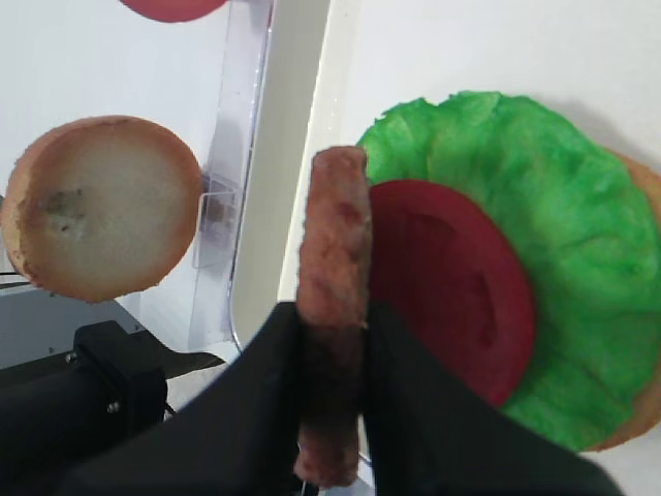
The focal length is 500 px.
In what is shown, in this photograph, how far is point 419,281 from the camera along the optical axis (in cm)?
16.3

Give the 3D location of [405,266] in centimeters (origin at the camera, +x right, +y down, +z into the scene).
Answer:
(2.4, 1.1, 16.6)

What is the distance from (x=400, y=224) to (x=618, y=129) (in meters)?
0.07

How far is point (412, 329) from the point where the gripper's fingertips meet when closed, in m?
0.05

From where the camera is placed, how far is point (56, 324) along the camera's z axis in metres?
0.83

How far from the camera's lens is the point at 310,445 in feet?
0.39

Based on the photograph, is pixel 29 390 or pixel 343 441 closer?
pixel 343 441

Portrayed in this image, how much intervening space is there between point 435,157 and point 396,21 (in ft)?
0.22

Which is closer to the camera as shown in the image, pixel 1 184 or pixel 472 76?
pixel 472 76

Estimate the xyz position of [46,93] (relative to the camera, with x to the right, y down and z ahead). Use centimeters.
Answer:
(-23.3, -11.3, 41.4)

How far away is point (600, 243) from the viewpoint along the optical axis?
13.6 centimetres

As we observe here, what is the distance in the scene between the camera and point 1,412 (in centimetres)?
32.9

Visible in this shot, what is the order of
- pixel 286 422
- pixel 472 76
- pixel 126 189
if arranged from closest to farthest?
1. pixel 286 422
2. pixel 472 76
3. pixel 126 189

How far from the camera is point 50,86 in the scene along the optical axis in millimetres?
410

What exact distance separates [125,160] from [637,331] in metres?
0.21

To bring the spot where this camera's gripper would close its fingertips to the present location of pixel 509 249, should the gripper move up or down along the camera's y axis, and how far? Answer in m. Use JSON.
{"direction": "up", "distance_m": 0.020}

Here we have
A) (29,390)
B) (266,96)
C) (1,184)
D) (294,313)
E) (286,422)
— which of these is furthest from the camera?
(1,184)

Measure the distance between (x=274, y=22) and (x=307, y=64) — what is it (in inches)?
0.90

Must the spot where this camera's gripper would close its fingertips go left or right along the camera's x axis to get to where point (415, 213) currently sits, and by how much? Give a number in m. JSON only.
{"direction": "right", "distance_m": 0.027}

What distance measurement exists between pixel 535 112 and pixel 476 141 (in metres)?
0.02

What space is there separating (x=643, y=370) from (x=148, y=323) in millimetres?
305

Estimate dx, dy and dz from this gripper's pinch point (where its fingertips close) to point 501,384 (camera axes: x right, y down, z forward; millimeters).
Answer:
(49, 19, 25)

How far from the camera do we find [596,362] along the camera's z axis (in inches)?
5.47

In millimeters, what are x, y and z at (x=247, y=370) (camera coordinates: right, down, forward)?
(-15, 24, 86)

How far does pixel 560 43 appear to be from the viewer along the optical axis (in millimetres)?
160

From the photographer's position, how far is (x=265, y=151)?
22.7 cm

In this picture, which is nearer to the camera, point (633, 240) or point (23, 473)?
point (633, 240)
